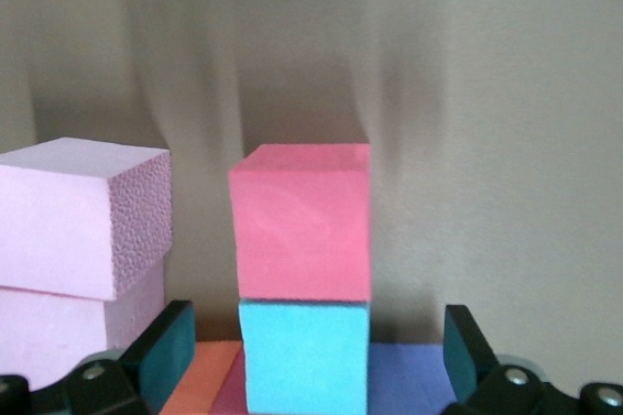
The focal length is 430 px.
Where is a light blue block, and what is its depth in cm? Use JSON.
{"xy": [305, 348], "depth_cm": 19.5}
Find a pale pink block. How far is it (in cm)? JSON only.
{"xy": [83, 207], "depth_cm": 18.5}
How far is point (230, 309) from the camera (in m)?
0.261
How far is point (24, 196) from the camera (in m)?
0.185
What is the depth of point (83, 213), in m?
0.186
